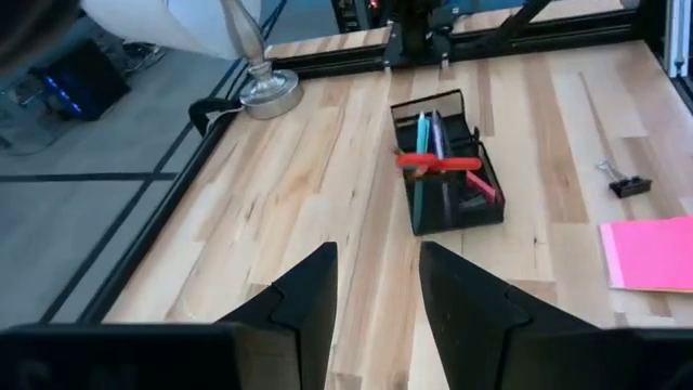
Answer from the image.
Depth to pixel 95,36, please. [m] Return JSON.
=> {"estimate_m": 3.078}
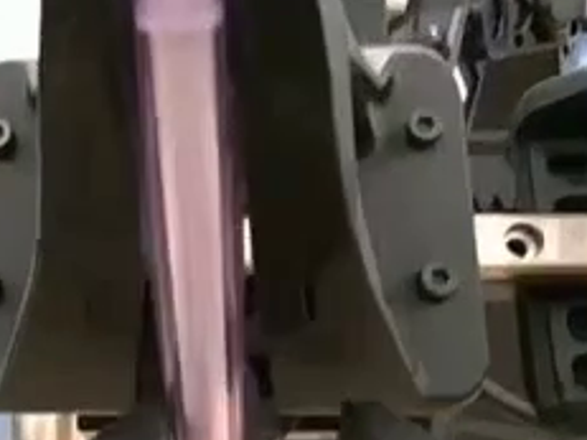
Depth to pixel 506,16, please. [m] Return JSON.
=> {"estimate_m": 0.390}
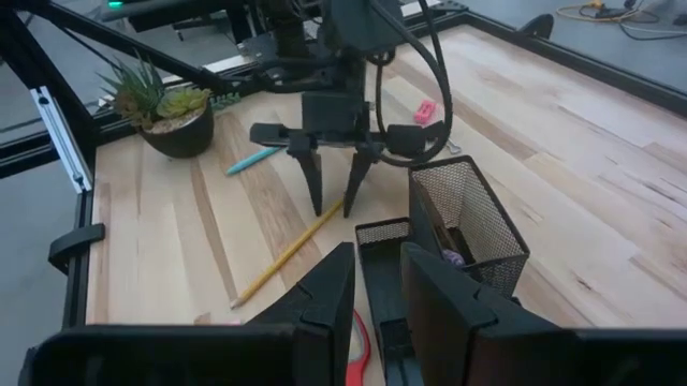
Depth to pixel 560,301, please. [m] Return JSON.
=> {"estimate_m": 0.295}
